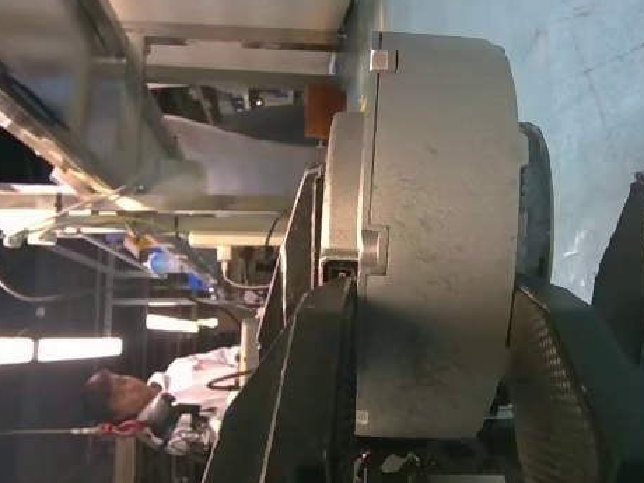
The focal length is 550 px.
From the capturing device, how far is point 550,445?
72 millimetres

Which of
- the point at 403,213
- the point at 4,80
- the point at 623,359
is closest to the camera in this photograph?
the point at 623,359

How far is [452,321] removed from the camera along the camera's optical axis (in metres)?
0.088

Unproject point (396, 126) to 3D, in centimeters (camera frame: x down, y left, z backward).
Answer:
(-1.9, -1.3, -9.1)

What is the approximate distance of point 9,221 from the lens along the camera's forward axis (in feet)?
2.948

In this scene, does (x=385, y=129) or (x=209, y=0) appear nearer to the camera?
(x=385, y=129)

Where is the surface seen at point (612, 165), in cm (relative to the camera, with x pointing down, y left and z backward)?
(-2.8, -10.8, -19.6)

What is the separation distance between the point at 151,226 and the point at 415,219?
0.976 metres

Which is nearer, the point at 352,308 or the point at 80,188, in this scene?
the point at 352,308

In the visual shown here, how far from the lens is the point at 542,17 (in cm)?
25.1

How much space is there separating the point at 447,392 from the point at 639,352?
0.120ft

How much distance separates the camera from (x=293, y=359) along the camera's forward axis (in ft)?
0.236

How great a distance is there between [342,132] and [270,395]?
0.170 ft

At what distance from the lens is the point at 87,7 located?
865mm

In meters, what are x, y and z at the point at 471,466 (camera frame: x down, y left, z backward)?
(0.049, -0.032, -0.118)

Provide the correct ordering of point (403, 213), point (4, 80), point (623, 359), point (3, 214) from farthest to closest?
1. point (3, 214)
2. point (4, 80)
3. point (403, 213)
4. point (623, 359)

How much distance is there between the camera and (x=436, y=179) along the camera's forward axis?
8.7 cm

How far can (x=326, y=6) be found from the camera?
949mm

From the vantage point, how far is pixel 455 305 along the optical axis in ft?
0.286

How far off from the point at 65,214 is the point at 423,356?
3.107 ft

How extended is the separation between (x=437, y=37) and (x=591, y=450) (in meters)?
0.074

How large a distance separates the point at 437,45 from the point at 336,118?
2.3 centimetres
